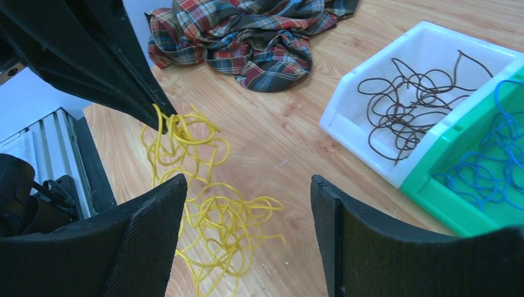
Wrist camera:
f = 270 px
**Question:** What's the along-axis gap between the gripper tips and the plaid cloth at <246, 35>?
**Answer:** Roughly 34.4 cm.

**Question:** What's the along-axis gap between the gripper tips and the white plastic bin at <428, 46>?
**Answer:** Roughly 23.3 cm.

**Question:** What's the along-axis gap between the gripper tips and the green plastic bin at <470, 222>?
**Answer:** Roughly 1.6 cm.

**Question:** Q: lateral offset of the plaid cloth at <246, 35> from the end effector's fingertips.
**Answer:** Left: 1.8 cm.

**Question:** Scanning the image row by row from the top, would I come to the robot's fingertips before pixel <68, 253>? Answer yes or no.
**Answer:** Yes.

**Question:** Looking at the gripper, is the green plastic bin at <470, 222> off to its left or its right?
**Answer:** Right.

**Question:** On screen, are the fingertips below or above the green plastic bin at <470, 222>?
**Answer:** Above.

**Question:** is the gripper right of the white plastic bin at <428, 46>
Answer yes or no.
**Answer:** No.

